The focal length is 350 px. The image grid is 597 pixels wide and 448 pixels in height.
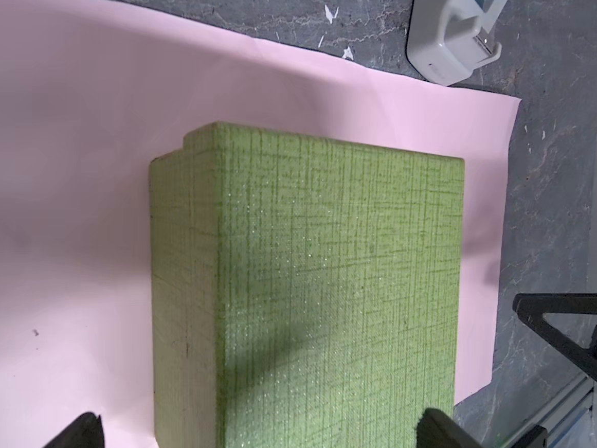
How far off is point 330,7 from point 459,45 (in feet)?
0.30

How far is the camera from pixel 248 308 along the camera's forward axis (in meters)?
0.10

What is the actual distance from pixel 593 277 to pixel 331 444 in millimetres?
645

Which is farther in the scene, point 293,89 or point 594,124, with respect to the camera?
point 594,124

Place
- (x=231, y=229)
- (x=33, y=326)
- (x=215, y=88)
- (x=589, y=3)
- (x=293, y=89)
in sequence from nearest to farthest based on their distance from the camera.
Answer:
(x=231, y=229)
(x=33, y=326)
(x=215, y=88)
(x=293, y=89)
(x=589, y=3)

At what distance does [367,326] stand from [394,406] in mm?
40

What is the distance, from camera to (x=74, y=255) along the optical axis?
13.4cm

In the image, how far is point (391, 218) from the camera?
0.464ft

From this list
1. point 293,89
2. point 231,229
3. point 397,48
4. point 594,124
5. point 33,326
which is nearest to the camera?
point 231,229

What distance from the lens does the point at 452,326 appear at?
17.4 cm

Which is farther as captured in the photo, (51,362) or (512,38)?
(512,38)

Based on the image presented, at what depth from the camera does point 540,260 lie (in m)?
0.44

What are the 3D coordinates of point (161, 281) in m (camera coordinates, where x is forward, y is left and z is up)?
(0.139, 0.058, -0.023)

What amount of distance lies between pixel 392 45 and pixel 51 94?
216 mm

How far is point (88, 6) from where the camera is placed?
0.441 feet

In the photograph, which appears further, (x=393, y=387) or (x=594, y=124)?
(x=594, y=124)

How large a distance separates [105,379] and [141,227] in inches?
2.58

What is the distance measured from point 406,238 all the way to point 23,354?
0.16m

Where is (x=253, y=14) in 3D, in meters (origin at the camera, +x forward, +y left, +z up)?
(0.184, 0.025, 0.103)

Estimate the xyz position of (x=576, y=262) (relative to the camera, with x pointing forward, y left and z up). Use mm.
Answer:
(526, -383, -51)

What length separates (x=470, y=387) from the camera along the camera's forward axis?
0.35m

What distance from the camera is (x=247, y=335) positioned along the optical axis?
0.10m

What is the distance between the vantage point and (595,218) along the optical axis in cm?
58.4
